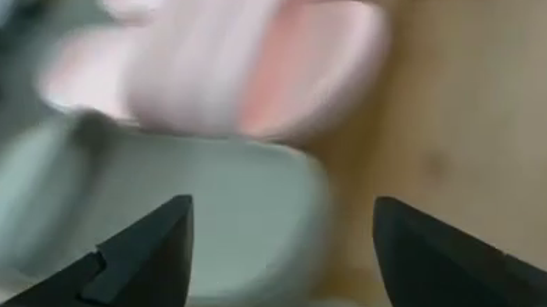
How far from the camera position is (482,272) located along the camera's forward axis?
7.0cm

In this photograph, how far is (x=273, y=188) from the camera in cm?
20.8

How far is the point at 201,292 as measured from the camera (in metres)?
0.196

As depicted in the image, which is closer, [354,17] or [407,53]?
[354,17]

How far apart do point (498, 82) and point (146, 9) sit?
250 millimetres

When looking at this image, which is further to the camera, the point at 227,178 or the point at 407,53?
the point at 407,53

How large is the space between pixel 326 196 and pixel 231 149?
59 millimetres

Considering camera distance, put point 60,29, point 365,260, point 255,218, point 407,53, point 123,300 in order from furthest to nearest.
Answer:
point 60,29, point 407,53, point 365,260, point 255,218, point 123,300

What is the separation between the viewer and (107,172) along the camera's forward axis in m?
0.245

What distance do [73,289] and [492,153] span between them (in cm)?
24.4

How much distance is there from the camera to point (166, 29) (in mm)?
258

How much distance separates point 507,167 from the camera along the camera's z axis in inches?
9.72

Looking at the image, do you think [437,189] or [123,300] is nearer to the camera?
[123,300]

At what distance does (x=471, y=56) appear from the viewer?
0.291 meters

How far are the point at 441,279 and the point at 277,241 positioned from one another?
117 mm

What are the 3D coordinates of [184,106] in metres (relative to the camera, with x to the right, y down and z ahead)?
(-0.047, -0.025, 0.234)

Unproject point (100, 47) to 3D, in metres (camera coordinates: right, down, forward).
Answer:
(-0.133, -0.081, 0.335)

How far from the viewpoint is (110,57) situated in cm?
32.2

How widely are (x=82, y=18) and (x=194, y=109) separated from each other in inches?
102.62

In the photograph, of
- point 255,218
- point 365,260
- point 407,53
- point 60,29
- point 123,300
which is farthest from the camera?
point 60,29

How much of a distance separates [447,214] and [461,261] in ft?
0.605

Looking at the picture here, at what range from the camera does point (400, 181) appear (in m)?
0.268

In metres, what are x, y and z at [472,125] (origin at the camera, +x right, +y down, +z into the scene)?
(0.114, -0.016, 0.267)
